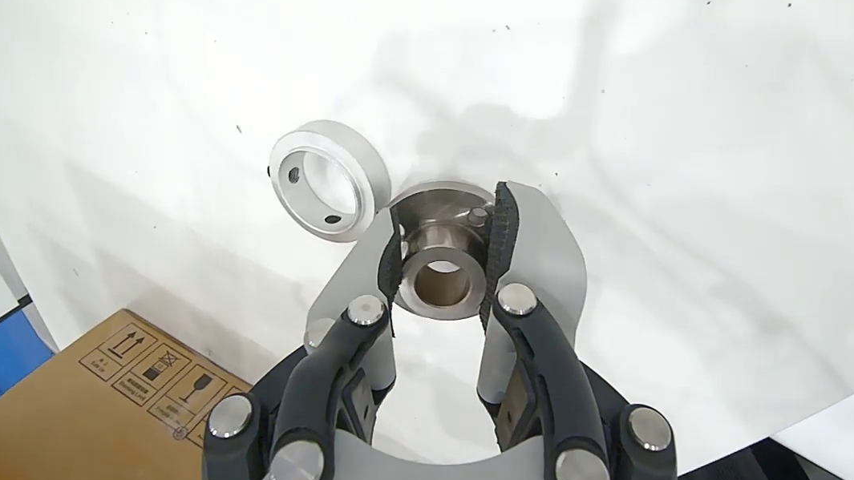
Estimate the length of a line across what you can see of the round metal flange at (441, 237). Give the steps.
Real size ≈ 4.3 cm
Edge pixels: (441, 181), (441, 319)
Size in pixels = 319 − 181 = 138 px
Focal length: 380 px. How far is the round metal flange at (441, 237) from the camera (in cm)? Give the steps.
Distance = focal length × real size ÷ size in pixels = 380 × 4.3 ÷ 138 = 11.8 cm
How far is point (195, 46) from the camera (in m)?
0.15
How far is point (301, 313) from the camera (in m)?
0.22
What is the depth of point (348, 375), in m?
0.07
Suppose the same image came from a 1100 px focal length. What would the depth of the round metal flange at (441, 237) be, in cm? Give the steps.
Distance = focal length × real size ÷ size in pixels = 1100 × 4.3 ÷ 138 = 34.3 cm
